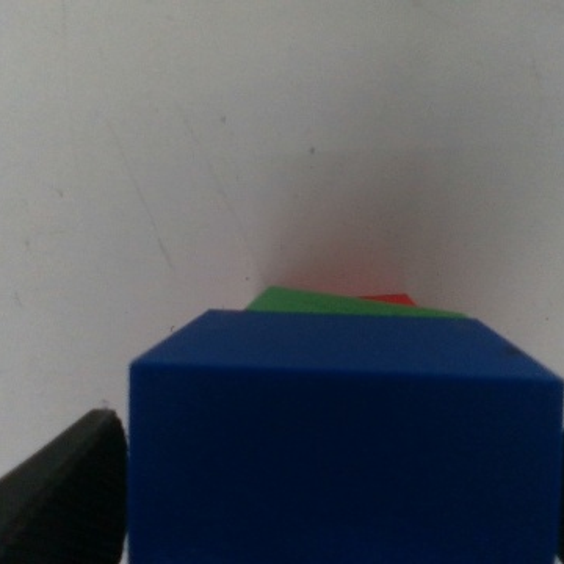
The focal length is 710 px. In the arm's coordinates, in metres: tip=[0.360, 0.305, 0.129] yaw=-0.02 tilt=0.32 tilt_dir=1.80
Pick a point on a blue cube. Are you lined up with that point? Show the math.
Blue cube: pixel (348, 436)
Going straight down, the gripper lands at: (337, 469)
Offset right in the picture ≈ 0.002 m
Offset up in the picture ≈ 0.009 m
Picture right, in the arm's axes = (cos(yaw), sin(yaw)) = (cos(-0.02), sin(-0.02)) = (1.000, -0.020)
Picture up, in the arm's axes = (-sin(yaw), cos(yaw)) = (0.020, 1.000)
Move = offset right × picture right + offset up × picture up = 0.002 × (1.000, -0.020) + 0.009 × (0.020, 1.000) = (0.002, 0.009) m
Goal = tip + move = (0.360, 0.305) + (0.002, 0.009) = (0.362, 0.314) m
Length of the move = √(0.002² + 0.009²) = 0.009 m
Lined up (within 0.02 m)? 0.009 < 0.02, so yes
